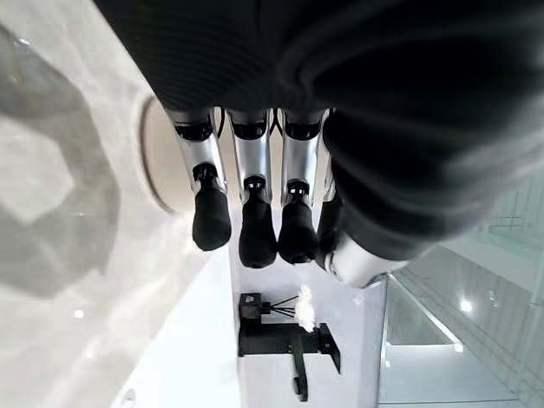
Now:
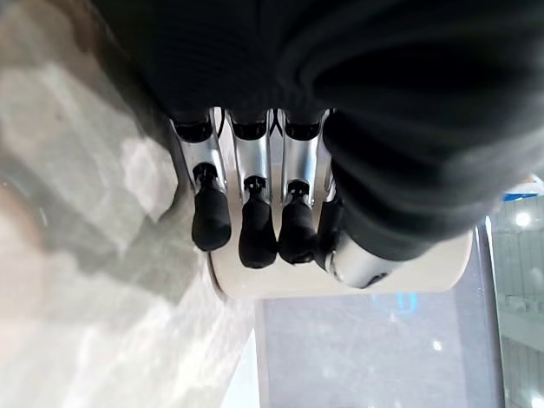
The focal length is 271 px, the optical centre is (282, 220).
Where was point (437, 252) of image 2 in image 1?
hidden
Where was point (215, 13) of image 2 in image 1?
on the gripper
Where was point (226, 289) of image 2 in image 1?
hidden
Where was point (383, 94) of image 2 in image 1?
on the gripper
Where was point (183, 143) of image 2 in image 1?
on the gripper
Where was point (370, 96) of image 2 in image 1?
on the gripper
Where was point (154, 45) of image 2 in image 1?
on the gripper
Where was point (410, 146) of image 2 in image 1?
on the gripper
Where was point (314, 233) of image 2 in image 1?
on the gripper
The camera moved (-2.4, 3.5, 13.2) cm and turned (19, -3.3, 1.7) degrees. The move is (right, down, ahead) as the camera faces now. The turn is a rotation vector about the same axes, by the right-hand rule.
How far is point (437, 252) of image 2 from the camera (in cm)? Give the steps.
Same point in image 1: hidden, so can't triangulate
Estimated depth ≈ 18.4 cm
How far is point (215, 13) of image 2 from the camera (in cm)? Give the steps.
Same point in image 1: it moves with the camera, so can't triangulate
Estimated depth ≈ 5.3 cm
